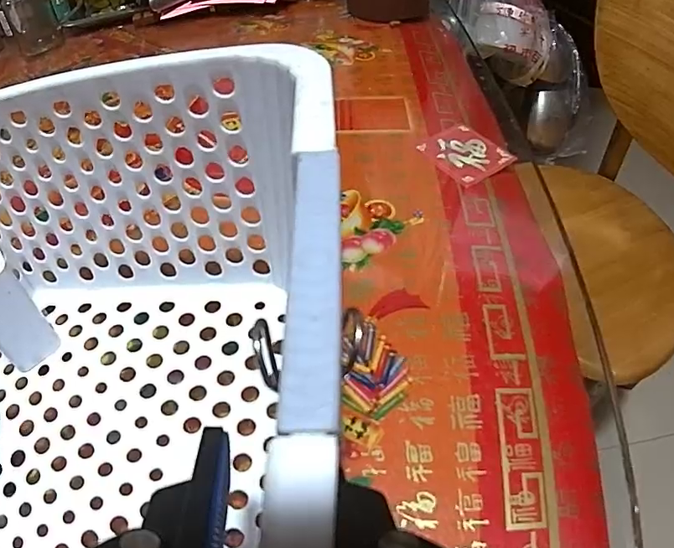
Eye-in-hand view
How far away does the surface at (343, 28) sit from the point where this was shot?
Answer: 18.7 inches
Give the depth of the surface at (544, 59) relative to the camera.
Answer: 28.4 inches
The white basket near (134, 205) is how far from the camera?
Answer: 8.6 inches
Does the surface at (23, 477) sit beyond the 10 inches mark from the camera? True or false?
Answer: false
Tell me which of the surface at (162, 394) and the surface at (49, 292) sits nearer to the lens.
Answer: the surface at (162, 394)
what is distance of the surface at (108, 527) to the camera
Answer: 6.6 inches
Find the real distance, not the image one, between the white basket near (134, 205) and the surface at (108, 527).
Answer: 5.5 inches
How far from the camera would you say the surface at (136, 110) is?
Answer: 7.3 inches
